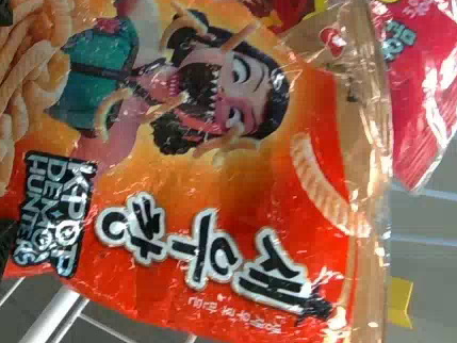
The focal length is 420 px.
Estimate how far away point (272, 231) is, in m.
0.163
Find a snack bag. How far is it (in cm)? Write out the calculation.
Pixel: (188, 167)
Edges: (135, 318), (225, 1)
Apparent size = sqrt((225 - 135)^2 + (318 - 1)^2) = 330 px
Physical size ≈ 13.8 cm
Distance = focal length * physical size / apparent size = 420 * 13.8 / 330 = 17.6 cm
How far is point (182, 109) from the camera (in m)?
0.173
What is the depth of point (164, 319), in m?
0.173
